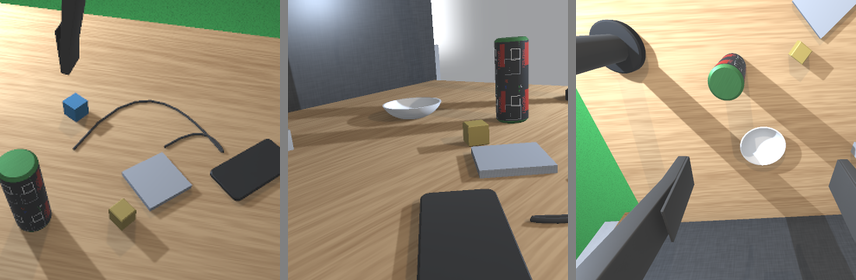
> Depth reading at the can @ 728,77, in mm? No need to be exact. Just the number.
268
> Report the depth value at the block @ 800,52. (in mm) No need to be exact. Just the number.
320
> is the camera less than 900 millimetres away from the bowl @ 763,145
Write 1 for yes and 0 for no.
1
